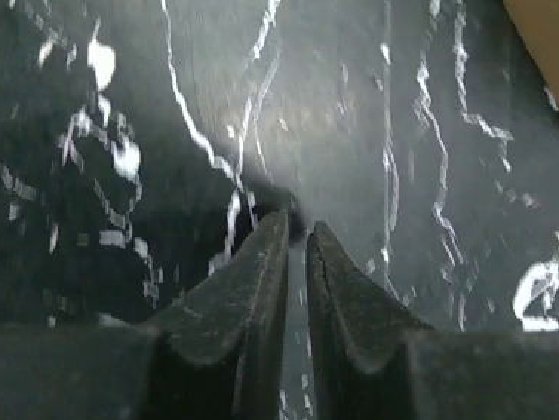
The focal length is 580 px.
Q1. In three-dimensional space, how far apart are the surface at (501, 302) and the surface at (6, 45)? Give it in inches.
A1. ~6.6 inches.

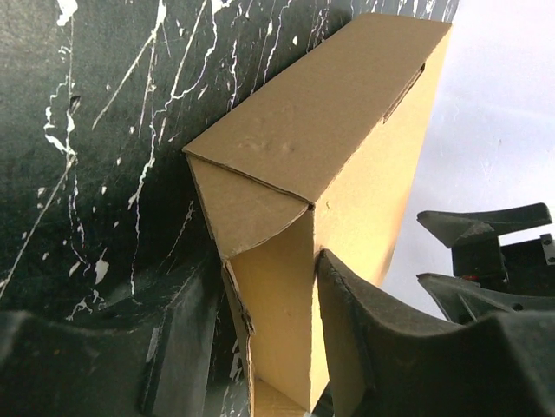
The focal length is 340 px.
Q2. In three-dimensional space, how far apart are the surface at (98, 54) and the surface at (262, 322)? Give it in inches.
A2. ~5.4 inches.

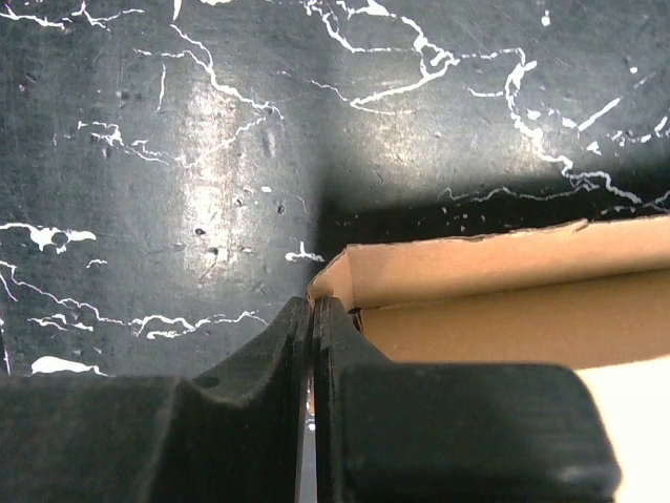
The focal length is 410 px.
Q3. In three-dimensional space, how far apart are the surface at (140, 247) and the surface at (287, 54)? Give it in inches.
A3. ~3.8 inches.

